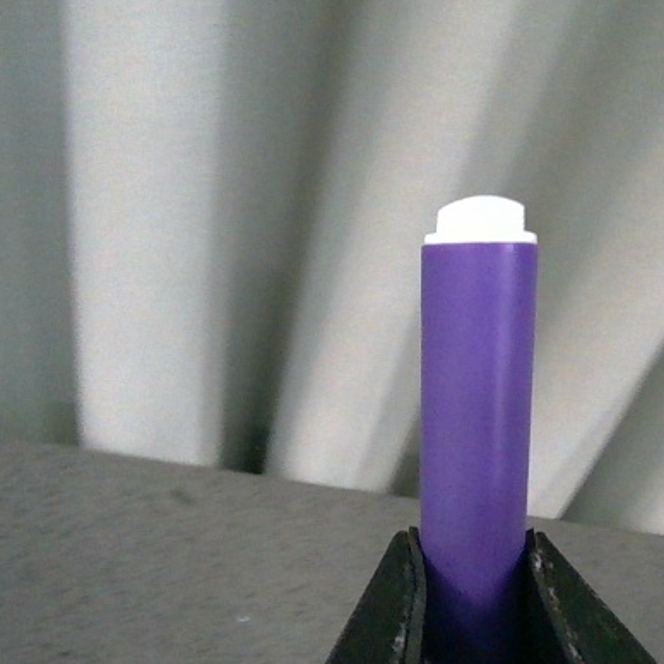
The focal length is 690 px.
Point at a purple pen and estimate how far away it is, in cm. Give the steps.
Position in the image: (480, 259)
Edges: (421, 506), (524, 506)
Size in the image = 524 − 421 = 103 px
Real size ≈ 1.3 cm
Depth = focal length × real size / size in the image = 690 × 1.3 / 103 = 8.7 cm
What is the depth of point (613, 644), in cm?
7.5
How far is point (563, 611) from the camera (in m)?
0.080
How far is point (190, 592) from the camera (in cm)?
34.6
